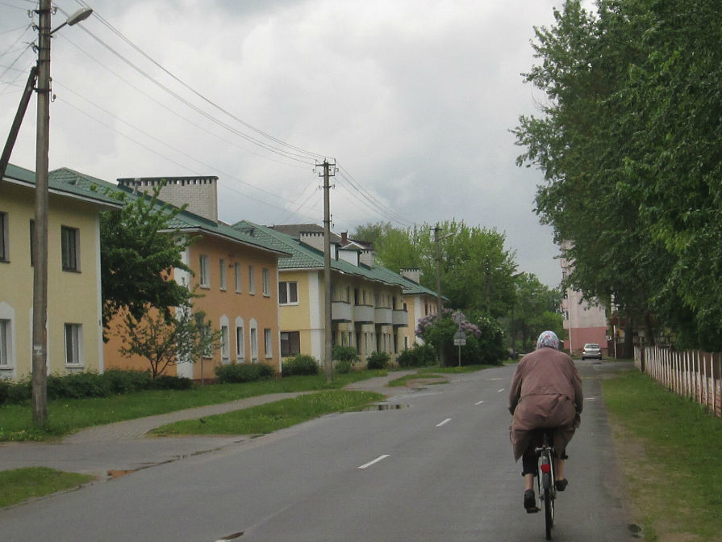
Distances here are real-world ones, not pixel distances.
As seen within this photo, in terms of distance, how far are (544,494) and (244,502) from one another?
4091 millimetres

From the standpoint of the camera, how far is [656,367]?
42.0 metres

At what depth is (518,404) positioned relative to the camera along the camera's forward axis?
10.1 m

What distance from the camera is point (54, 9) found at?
21.7 meters

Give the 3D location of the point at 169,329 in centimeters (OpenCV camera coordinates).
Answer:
(-675, 204, 3915)

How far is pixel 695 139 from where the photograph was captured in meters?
12.4

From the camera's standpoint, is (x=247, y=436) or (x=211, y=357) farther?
(x=211, y=357)

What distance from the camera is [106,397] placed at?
33182mm

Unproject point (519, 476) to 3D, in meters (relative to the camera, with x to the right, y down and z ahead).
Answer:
(1.96, 2.54, 13.92)

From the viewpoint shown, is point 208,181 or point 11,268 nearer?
point 11,268

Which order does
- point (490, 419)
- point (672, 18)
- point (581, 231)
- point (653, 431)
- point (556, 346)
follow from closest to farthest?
point (556, 346), point (672, 18), point (653, 431), point (490, 419), point (581, 231)

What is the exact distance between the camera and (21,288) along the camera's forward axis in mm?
32109

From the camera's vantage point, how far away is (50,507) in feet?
41.0

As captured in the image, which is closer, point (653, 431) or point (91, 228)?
point (653, 431)

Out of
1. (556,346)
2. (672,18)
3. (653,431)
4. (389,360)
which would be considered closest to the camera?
(556,346)

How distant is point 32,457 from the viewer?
17770 mm

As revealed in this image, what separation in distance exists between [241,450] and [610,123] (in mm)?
14607

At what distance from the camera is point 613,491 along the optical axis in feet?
40.8

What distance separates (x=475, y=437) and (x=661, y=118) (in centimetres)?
845

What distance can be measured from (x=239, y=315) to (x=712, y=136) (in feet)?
134

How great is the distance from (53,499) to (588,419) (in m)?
13.3

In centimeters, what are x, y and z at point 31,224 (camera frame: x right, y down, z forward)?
(-985, -137, 3309)

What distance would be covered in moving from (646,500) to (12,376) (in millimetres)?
23350
